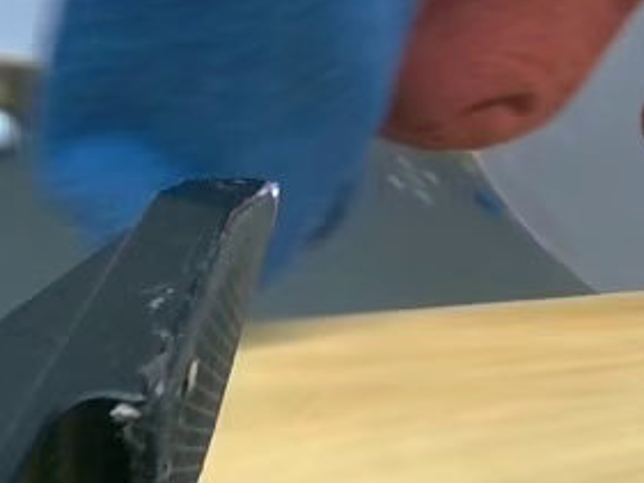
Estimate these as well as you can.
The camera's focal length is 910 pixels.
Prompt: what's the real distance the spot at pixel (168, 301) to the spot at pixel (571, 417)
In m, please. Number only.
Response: 0.237

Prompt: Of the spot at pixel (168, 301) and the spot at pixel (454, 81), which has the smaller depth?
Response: spot at pixel (168, 301)

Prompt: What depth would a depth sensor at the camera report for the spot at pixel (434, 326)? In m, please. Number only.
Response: 0.305

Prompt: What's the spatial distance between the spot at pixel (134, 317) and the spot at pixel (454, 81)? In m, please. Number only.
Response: 0.170

